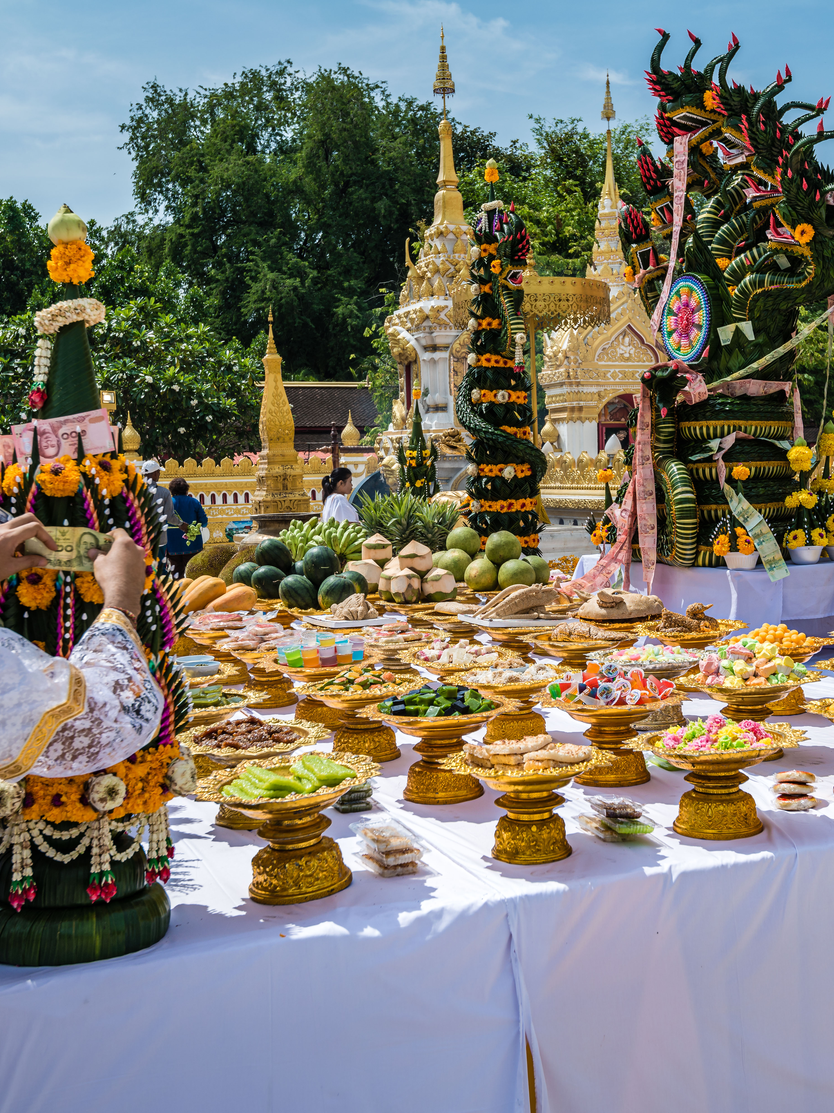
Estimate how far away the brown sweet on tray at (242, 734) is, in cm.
246.7
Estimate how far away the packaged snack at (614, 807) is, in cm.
226.8
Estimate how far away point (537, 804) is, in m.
2.123
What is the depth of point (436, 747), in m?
2.578
